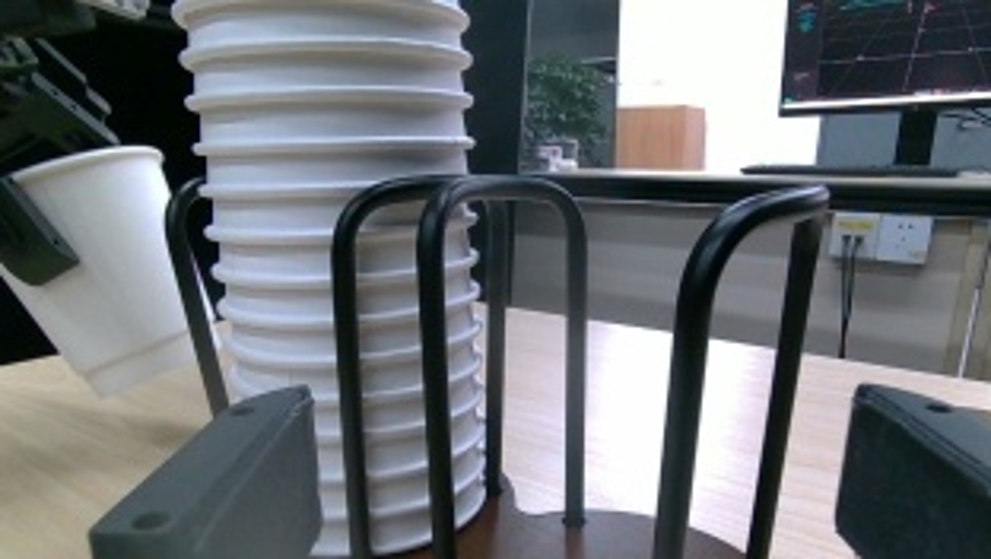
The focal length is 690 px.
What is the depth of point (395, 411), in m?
0.211
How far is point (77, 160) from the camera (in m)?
0.280
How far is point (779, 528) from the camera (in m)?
0.262
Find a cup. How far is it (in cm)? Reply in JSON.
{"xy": [106, 309], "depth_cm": 29.3}
